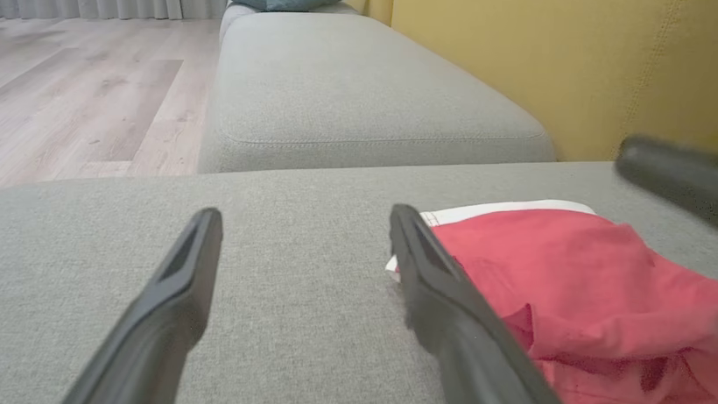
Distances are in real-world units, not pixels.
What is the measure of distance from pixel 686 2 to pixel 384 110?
412 mm

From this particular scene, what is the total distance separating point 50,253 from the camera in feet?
0.967

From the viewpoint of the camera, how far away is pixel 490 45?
37.33 inches

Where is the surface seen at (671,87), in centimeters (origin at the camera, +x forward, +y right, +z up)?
(63.2, 43.2, 16.0)

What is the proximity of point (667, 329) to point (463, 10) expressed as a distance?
102.2 centimetres

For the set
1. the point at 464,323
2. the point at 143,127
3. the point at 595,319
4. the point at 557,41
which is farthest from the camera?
the point at 143,127

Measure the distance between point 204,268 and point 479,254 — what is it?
19.5 centimetres

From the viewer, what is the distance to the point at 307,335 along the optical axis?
0.253 m

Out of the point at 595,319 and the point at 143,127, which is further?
the point at 143,127

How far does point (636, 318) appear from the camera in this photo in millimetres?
192

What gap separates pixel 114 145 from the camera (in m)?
1.258

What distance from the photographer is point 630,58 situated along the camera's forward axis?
637 millimetres

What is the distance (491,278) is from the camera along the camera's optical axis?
0.229 metres

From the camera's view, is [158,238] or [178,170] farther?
[178,170]

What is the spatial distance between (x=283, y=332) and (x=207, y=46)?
8.697ft

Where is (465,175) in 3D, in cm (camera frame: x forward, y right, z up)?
(46.4, 11.0, 2.8)

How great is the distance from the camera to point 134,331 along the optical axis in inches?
2.59

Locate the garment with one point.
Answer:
(600, 314)
